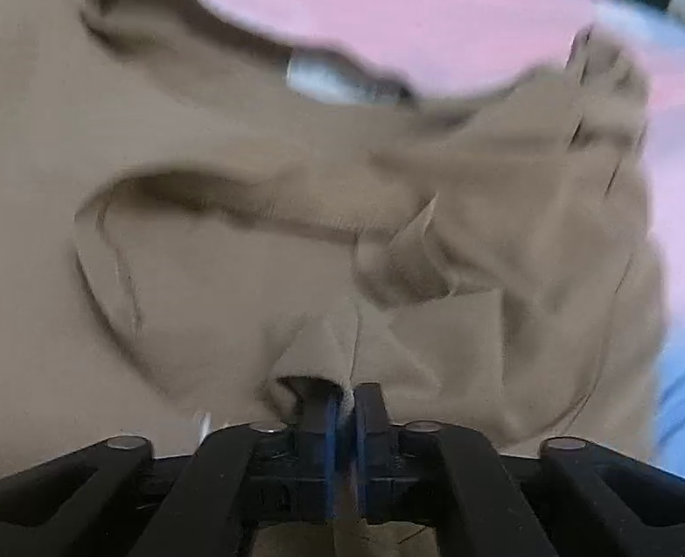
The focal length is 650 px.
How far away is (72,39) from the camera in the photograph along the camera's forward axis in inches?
9.89

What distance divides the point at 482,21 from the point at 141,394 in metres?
0.325

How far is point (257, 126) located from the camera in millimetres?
258

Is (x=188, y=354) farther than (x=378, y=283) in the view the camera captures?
No

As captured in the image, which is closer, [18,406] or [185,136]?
[18,406]

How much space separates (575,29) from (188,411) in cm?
39.1

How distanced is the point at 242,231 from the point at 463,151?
8.9cm

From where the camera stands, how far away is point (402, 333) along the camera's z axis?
7.30 inches

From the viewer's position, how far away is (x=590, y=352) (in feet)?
0.647

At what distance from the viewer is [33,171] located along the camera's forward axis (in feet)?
0.663

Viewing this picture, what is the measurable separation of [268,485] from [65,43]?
0.737 ft

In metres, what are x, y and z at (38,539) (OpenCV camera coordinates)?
(-0.035, 0.031, 0.066)

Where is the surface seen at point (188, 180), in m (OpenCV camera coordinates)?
(-0.052, -0.032, 0.213)

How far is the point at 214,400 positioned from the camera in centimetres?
18.1

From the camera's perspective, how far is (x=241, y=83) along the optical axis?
0.271 meters

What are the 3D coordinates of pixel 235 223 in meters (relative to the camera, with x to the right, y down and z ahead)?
(-0.036, -0.018, 0.219)

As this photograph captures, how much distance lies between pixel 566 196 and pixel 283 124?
116 mm

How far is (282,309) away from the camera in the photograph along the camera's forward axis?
204 millimetres

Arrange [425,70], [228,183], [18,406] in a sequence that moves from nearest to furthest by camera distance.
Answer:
[18,406], [228,183], [425,70]

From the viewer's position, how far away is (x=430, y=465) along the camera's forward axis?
10.1cm

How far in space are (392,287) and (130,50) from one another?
0.160 meters

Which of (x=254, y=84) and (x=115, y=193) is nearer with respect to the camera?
(x=115, y=193)

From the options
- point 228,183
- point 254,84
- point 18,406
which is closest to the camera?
point 18,406
